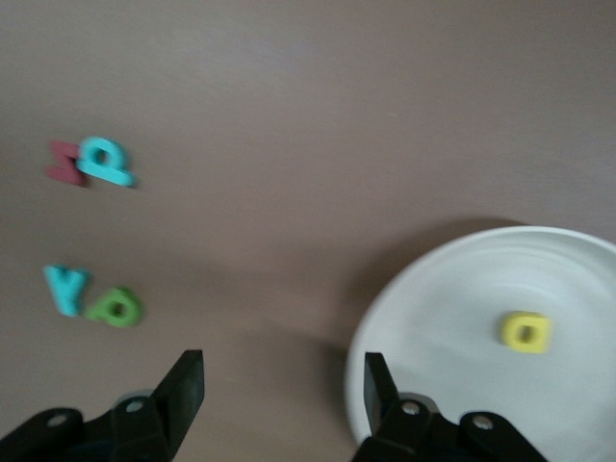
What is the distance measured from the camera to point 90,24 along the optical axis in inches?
8.74

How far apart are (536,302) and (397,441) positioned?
182 millimetres

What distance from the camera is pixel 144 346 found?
0.260m

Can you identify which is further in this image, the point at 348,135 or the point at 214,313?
the point at 214,313

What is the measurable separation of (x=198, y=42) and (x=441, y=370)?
256 millimetres

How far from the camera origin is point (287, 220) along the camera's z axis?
237mm

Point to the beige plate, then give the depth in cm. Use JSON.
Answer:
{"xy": [453, 279], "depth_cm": 23.0}

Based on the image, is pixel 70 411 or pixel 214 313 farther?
pixel 214 313

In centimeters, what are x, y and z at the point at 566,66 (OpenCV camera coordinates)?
(14.7, -9.5, 21.1)

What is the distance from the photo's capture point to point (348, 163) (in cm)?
22.8

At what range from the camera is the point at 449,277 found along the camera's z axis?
0.752 feet

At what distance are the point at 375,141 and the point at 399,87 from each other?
0.111ft

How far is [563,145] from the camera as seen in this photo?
0.718 ft

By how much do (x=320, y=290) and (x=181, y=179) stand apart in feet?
0.375

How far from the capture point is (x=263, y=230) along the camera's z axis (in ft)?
0.785

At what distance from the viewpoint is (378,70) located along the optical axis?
21.7cm

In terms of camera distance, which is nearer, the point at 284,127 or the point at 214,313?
the point at 284,127

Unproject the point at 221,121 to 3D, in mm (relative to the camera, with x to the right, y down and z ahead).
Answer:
(-54, -68, 228)
